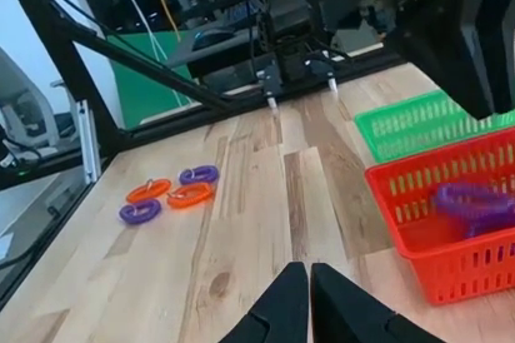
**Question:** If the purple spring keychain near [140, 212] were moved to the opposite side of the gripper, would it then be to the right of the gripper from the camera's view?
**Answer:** yes

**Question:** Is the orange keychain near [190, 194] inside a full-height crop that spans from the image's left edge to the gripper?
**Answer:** yes

